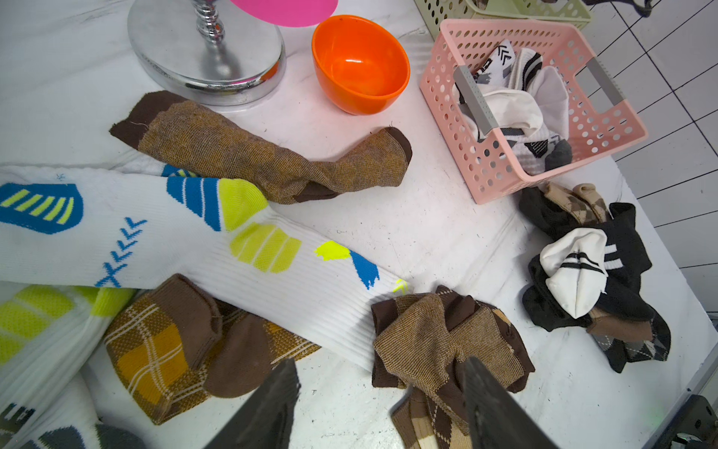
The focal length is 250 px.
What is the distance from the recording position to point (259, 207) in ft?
0.762

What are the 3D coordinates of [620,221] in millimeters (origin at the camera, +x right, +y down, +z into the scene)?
(319, -5, 324)

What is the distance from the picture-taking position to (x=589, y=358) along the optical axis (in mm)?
313

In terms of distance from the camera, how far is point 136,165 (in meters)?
0.217

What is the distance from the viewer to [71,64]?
0.234 m

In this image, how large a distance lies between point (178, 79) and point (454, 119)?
303 mm

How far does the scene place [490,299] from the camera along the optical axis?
11.57 inches

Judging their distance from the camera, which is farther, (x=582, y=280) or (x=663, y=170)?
(x=663, y=170)

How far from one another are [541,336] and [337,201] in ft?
0.926

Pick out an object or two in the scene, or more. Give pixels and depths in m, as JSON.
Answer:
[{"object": "crumpled brown sock", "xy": [428, 333], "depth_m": 0.209}]

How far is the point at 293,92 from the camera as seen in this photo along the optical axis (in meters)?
0.299

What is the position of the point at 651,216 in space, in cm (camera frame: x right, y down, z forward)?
(54.7, -1.6, 49.2)

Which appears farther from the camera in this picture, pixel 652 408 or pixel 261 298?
pixel 652 408

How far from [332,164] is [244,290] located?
13.4cm

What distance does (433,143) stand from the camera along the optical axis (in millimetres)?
342

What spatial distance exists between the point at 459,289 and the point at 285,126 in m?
0.260

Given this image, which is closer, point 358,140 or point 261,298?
point 261,298

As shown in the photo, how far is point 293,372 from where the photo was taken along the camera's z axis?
84mm
